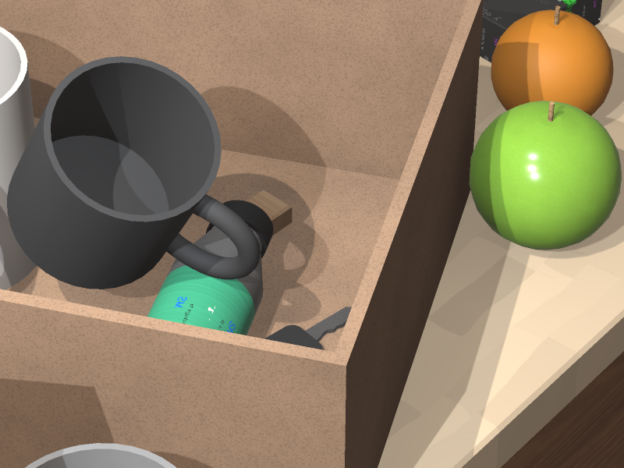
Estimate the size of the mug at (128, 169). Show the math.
Real size ≈ 10.4 cm
Edges: (120, 56), (137, 278)
Size in the image = sqrt((137 - 120)^2 + (278 - 56)^2) = 223 px
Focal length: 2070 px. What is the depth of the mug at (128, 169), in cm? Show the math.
Distance from the camera = focal length * real size / size in the image = 2070 * 10.4 / 223 = 96.5 cm
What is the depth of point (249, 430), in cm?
82.6
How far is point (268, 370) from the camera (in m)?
0.80
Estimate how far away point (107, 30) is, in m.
1.05
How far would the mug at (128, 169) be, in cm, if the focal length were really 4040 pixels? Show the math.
Distance from the camera = focal length * real size / size in the image = 4040 * 10.4 / 223 = 188.4 cm
